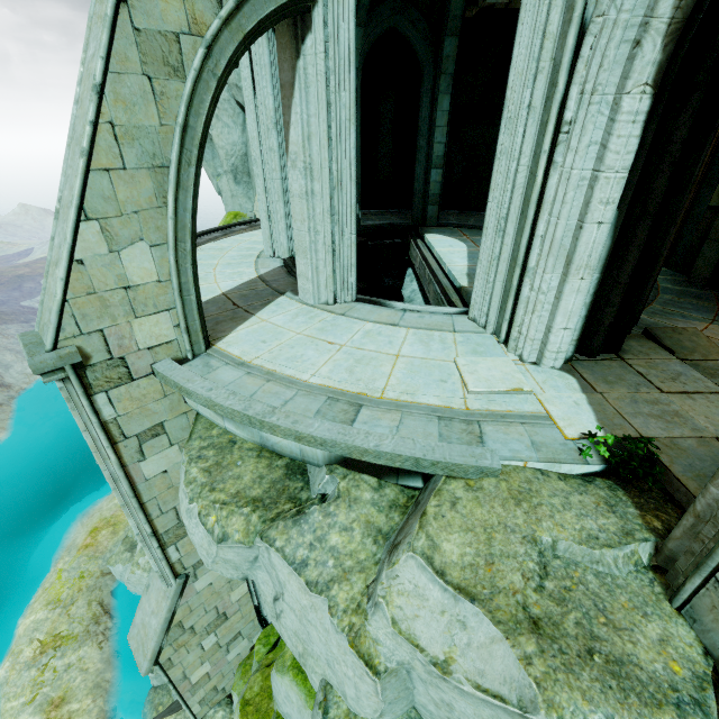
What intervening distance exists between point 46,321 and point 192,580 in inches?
214

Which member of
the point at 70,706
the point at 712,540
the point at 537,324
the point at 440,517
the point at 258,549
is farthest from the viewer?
the point at 70,706

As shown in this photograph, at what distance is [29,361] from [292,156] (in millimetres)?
4484

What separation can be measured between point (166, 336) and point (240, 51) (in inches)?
143

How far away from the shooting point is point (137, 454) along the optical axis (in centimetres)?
520

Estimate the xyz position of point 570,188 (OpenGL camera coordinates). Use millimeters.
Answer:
(2304, 1874, -3932)

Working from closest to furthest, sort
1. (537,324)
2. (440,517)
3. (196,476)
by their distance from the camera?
1. (440,517)
2. (196,476)
3. (537,324)

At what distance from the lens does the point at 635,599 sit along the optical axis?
2.54 metres

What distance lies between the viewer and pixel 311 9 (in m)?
4.71

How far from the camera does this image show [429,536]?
3.00 metres

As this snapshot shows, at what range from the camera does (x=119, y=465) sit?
4.99m

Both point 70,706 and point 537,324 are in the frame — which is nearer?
point 537,324

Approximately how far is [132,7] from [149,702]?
19626 mm

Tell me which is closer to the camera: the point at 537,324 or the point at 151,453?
the point at 537,324

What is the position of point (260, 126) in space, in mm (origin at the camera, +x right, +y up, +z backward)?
(-2269, 5319, -8203)

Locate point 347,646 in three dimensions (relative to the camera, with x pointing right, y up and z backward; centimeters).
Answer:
(-10, -240, -300)

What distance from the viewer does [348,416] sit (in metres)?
4.08

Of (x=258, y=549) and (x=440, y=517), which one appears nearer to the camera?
(x=440, y=517)

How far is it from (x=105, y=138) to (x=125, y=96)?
0.48 metres

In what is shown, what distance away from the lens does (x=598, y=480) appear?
3465mm

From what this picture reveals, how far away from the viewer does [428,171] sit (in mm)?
12797

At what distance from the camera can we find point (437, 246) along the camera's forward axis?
11023mm

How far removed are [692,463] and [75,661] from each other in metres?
20.7
